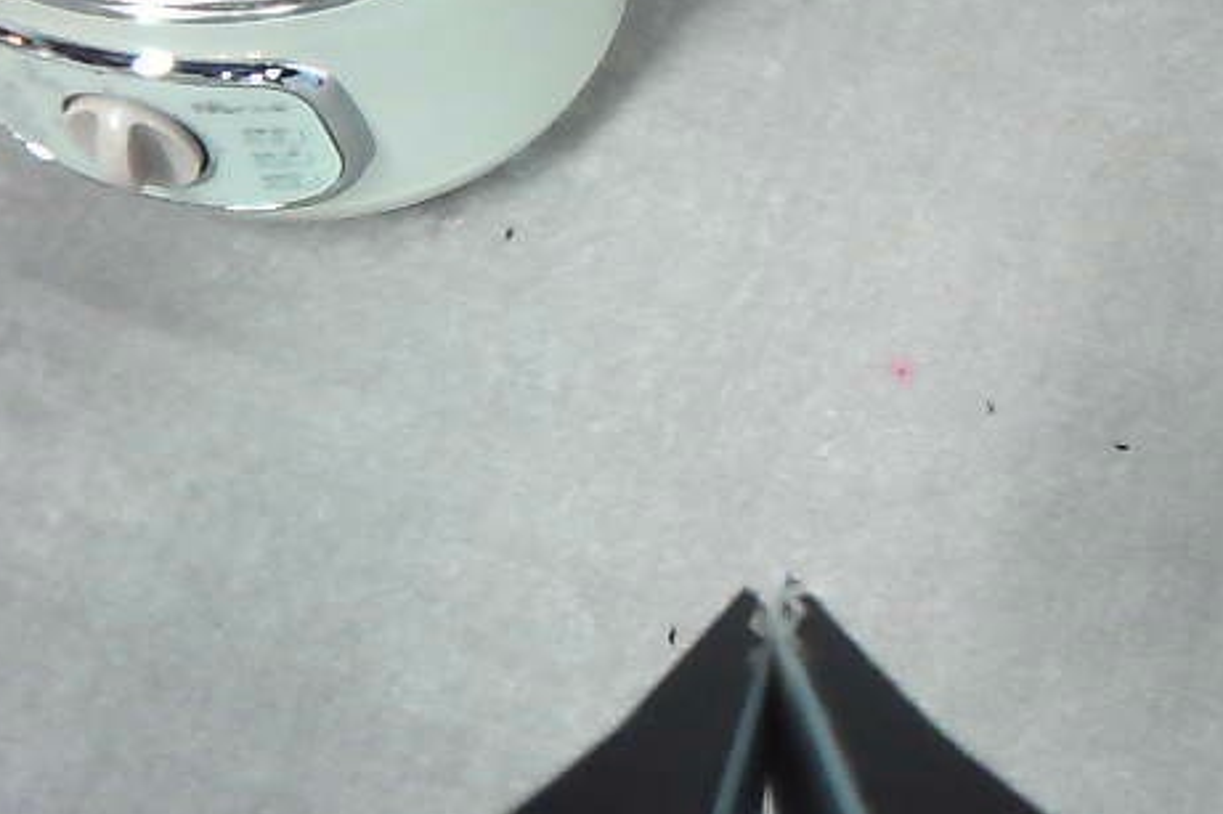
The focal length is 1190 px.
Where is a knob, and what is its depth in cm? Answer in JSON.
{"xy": [136, 144], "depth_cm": 35.7}
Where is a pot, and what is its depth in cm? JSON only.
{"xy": [324, 59], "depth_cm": 35.1}
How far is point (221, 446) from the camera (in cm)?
42.0
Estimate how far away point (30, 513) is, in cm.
40.4
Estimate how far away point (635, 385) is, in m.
0.45
